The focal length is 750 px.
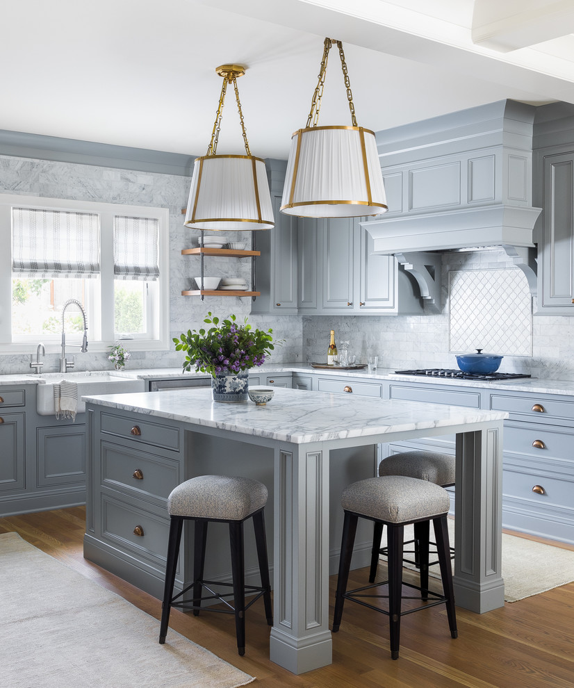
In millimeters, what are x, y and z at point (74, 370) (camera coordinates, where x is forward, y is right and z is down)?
(5871, -1671, 211)

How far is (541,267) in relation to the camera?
492 centimetres

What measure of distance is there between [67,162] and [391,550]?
4224mm

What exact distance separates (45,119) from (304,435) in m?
3.57

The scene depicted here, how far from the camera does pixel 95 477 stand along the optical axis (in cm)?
402

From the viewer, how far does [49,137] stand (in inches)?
222

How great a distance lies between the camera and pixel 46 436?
17.0ft

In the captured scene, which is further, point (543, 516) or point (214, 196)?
point (543, 516)

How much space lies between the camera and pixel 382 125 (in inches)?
211

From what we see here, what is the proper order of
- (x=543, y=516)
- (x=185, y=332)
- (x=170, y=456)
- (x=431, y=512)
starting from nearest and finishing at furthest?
(x=431, y=512) → (x=170, y=456) → (x=543, y=516) → (x=185, y=332)

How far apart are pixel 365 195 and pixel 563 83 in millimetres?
1379

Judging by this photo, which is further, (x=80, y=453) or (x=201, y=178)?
(x=80, y=453)

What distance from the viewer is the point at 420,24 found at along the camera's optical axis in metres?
2.96

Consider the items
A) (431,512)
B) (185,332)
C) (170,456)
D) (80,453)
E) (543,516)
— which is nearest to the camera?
(431,512)

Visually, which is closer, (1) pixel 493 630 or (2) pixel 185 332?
(1) pixel 493 630

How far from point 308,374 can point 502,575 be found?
9.02ft

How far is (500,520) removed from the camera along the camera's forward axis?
11.0ft

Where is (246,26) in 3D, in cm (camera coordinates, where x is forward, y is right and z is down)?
(355, -19, -151)

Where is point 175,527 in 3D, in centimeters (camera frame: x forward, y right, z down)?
(303, -45, 74)

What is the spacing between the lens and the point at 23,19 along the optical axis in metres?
3.50

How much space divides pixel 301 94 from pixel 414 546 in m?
2.77

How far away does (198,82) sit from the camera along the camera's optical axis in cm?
438

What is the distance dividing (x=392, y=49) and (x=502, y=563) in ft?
8.86
